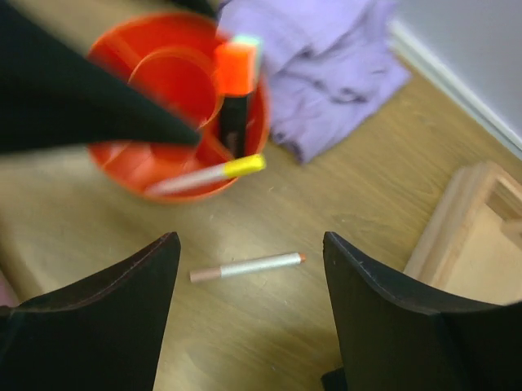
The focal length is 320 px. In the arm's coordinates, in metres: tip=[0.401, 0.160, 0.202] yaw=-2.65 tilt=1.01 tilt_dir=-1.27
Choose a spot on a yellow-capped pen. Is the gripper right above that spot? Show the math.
Yellow-capped pen: at (249, 164)
Spot straight below the gripper: (205, 236)
Offset right in the picture ≈ 0.019 m
Offset up in the picture ≈ 0.053 m
Picture right, in the arm's axes = (cos(yaw), sin(yaw)) = (cos(-2.65), sin(-2.65)) = (-0.882, -0.472)
Picture up, in the arm's axes = (-sin(yaw), cos(yaw)) = (0.472, -0.882)
Move = offset right · picture right + offset up · picture up = 0.019 · (-0.882, -0.472) + 0.053 · (0.472, -0.882) = (0.008, -0.056) m
Goal = tip + move = (0.401, 0.160) + (0.008, -0.056) = (0.409, 0.104) m
Length of the move = √(0.008² + (-0.056)²) = 0.057 m
Lined up (within 0.02 m)? 0.057 ≥ 0.02, so no
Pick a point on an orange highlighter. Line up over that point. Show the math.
Orange highlighter: at (236, 77)
Spot straight below the gripper: (205, 236)
Offset right in the picture ≈ 0.011 m
Offset up in the picture ≈ 0.120 m
Picture right, in the arm's axes = (cos(yaw), sin(yaw)) = (cos(-2.65), sin(-2.65)) = (-0.882, -0.472)
Picture up, in the arm's axes = (-sin(yaw), cos(yaw)) = (0.472, -0.882)
Move = offset right · picture right + offset up · picture up = 0.011 · (-0.882, -0.472) + 0.120 · (0.472, -0.882) = (0.047, -0.111) m
Goal = tip + move = (0.401, 0.160) + (0.047, -0.111) = (0.448, 0.049) m
Length of the move = √(0.047² + (-0.111)²) = 0.121 m
Already lined up (within 0.02 m)? 0.121 ≥ 0.02, so no
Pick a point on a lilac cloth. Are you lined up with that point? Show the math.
Lilac cloth: at (330, 67)
Spot straight below the gripper: (205, 236)
Offset right in the picture ≈ 0.135 m
Offset up in the picture ≈ 0.189 m
Picture right, in the arm's axes = (cos(yaw), sin(yaw)) = (cos(-2.65), sin(-2.65)) = (-0.882, -0.472)
Picture up, in the arm's axes = (-sin(yaw), cos(yaw)) = (0.472, -0.882)
Move = offset right · picture right + offset up · picture up = 0.135 · (-0.882, -0.472) + 0.189 · (0.472, -0.882) = (-0.030, -0.230) m
Goal = tip + move = (0.401, 0.160) + (-0.030, -0.230) = (0.371, -0.070) m
Length of the move = √((-0.030)² + (-0.230)²) = 0.232 m
Lined up (within 0.02 m)? 0.232 ≥ 0.02, so no
